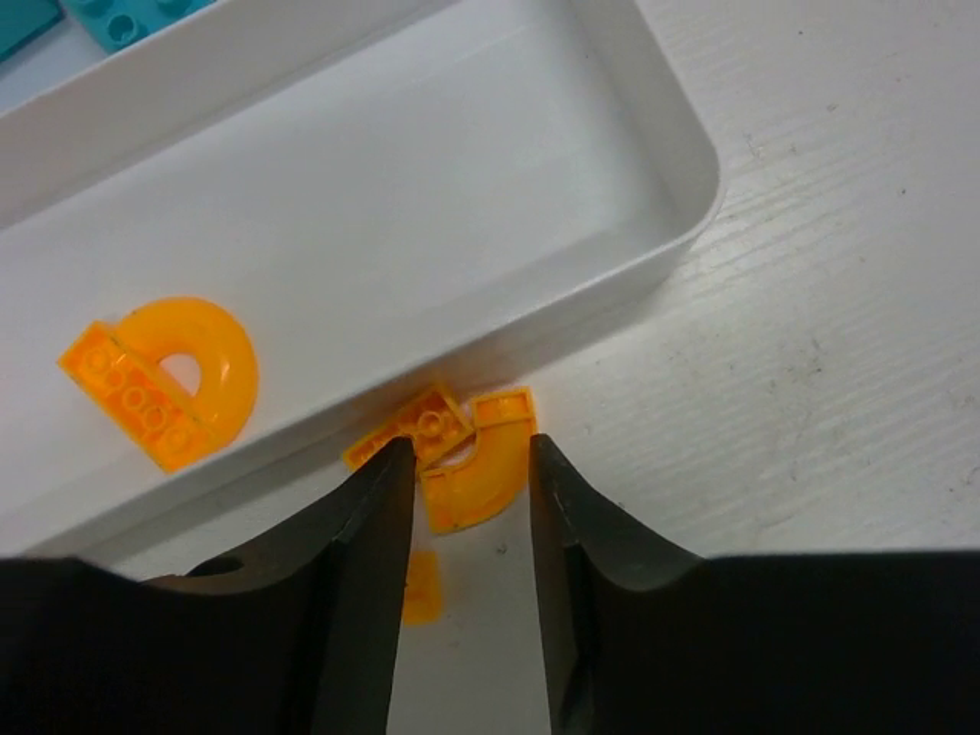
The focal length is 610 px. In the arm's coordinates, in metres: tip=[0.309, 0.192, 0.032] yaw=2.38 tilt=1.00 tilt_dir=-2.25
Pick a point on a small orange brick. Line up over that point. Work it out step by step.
Small orange brick: at (421, 426)
Where the gripper would land: (472, 450)
Error right in the image: about -0.012 m
Error up in the image: about 0.007 m
Image right, in the arm's axes = (cos(yaw), sin(yaw)) = (cos(2.38), sin(2.38)) = (-0.724, 0.690)
Image up, in the arm's axes = (-sin(yaw), cos(yaw)) = (-0.690, -0.724)
Move = error right * image right + error up * image up = -0.012 * (-0.724, 0.690) + 0.007 * (-0.690, -0.724) = (0.004, -0.013) m
New position = tip + move = (0.309, 0.192) + (0.004, -0.013) = (0.313, 0.179) m
Length of the move = sqrt(0.004^2 + (-0.013)^2) = 0.014 m
Already lined up (within 0.02 m)? 0.014 < 0.02, so yes
